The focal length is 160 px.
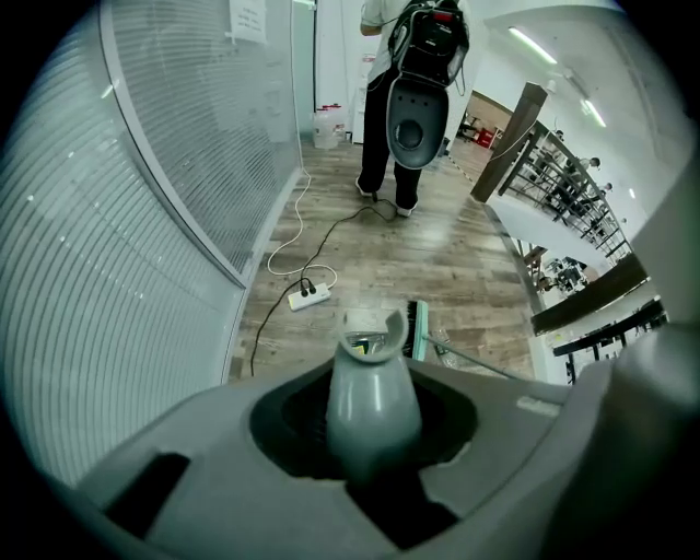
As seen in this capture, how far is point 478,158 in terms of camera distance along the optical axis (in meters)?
2.601

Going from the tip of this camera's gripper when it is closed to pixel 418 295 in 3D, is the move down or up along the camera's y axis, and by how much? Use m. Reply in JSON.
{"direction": "down", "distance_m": 0.053}

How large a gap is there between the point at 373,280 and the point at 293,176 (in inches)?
49.21

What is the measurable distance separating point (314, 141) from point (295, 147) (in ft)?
2.809

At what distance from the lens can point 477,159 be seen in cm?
252.6

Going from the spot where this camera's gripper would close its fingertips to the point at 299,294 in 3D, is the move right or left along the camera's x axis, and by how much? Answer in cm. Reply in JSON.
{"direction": "left", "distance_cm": 29.2}

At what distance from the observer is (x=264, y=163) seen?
2.762 feet

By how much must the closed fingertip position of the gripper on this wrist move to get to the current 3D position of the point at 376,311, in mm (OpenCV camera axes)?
(108, 124, 733)

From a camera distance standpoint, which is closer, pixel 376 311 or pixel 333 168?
pixel 376 311

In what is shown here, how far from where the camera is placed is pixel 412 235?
3.717 ft

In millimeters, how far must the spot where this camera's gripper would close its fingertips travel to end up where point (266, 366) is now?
788

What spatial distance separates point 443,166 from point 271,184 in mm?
2244

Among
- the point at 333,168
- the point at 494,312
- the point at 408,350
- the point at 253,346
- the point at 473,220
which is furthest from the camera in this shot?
the point at 333,168

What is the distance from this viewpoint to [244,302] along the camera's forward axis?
793 millimetres

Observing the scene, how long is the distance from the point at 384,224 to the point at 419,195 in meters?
0.620

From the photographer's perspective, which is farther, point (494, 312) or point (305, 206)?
point (305, 206)

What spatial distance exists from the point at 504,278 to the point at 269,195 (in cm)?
183.9

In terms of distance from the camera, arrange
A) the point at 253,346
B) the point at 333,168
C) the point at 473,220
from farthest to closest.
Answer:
the point at 333,168
the point at 473,220
the point at 253,346

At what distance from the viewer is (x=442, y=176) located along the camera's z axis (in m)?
1.728

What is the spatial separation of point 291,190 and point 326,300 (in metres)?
1.089

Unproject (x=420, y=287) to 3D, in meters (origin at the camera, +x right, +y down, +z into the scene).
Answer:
(0.387, 0.059, 0.931)

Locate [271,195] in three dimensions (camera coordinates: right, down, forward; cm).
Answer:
(-58.9, -58.5, 103.8)

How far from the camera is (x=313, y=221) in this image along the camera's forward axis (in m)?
1.138

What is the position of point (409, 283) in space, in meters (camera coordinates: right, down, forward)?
(0.322, 0.039, 0.937)

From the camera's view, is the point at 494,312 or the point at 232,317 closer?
the point at 232,317

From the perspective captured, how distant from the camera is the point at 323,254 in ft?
3.284

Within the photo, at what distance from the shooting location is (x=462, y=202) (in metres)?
1.456
